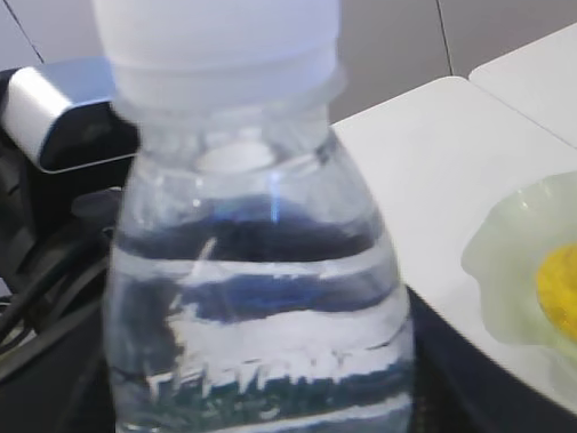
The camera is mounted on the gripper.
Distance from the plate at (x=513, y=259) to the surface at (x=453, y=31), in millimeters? About 910 mm.
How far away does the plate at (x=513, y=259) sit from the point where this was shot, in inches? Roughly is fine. About 19 in.
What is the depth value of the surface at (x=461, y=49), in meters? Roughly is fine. About 1.28 m.
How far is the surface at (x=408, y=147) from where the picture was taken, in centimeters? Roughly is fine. About 70 cm.
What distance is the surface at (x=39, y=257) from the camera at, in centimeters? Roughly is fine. About 26 cm.
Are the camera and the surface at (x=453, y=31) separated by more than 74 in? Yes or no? No.
